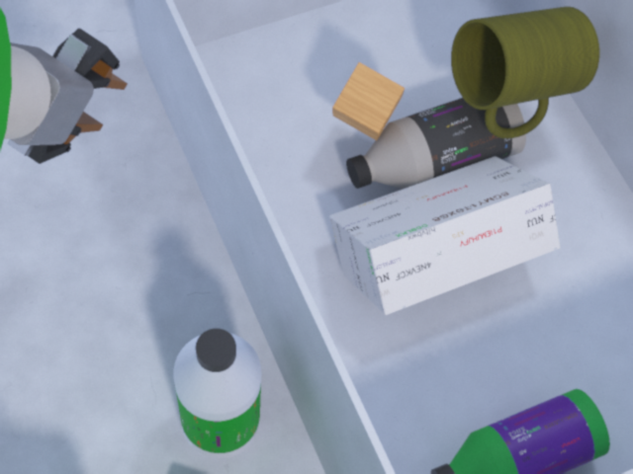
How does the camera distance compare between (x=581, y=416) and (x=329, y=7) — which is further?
(x=329, y=7)

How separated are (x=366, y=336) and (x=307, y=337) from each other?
0.632 feet

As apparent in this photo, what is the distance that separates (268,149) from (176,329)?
0.685 feet

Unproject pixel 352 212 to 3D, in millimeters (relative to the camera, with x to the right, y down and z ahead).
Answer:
(33, -22, 1000)

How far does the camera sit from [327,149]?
3.589 feet

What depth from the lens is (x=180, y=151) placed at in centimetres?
108.7

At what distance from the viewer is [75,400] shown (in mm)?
964

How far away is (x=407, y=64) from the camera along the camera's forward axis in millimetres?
1147

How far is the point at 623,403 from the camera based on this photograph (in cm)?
98.8

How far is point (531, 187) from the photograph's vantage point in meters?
0.96

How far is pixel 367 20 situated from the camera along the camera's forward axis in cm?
117.1

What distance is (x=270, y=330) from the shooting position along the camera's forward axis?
96.1 centimetres

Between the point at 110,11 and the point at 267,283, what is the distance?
421 mm

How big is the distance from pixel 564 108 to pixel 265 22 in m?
0.32

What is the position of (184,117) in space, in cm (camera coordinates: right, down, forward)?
(-12.1, -11.0, 100.7)

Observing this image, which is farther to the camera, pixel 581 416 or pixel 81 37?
pixel 581 416
